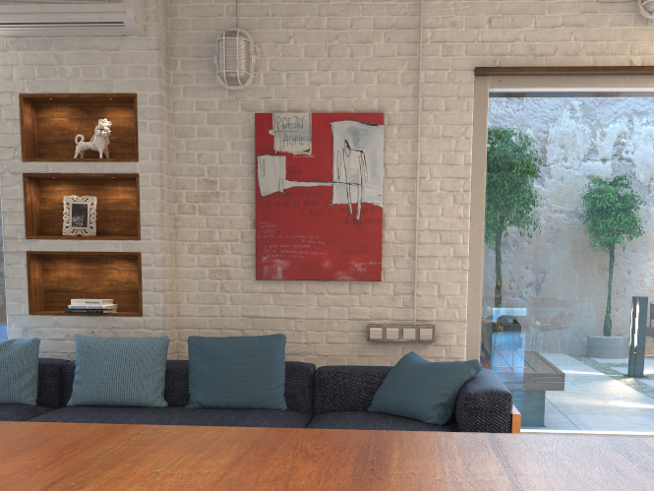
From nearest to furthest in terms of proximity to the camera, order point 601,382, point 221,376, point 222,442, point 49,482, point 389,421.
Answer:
point 49,482 < point 222,442 < point 389,421 < point 221,376 < point 601,382

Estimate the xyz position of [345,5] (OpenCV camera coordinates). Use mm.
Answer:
(111, -1326, 5184)

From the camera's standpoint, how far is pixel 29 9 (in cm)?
499

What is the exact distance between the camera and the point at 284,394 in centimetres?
465

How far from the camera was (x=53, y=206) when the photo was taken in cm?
532

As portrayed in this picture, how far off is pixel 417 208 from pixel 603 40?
137cm

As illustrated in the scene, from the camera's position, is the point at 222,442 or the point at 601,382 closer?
the point at 222,442

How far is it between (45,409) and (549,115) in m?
3.31

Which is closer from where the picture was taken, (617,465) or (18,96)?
(617,465)

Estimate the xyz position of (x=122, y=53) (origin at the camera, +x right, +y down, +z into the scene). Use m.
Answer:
(-1.14, -1.05, 5.13)

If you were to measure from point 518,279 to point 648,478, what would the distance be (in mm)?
4292

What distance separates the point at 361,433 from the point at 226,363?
137 inches

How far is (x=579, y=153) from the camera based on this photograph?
5.11m

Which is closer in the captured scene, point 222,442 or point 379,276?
point 222,442

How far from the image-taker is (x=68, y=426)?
1.21 metres

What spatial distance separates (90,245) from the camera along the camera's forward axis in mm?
5113

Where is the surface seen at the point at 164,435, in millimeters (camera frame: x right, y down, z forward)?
(-220, 254, 1141)

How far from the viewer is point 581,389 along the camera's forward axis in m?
5.05

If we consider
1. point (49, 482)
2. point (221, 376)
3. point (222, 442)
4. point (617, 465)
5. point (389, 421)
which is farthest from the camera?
point (221, 376)

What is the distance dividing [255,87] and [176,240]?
100cm

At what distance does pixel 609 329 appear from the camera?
5046mm

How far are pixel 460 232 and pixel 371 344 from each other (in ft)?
2.74

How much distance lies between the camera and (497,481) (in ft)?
2.89
